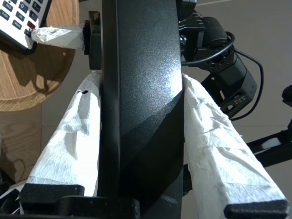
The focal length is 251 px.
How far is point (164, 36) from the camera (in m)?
0.099
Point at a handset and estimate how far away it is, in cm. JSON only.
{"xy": [139, 29], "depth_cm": 9.7}
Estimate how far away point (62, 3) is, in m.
0.497
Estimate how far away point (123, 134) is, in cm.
9.3
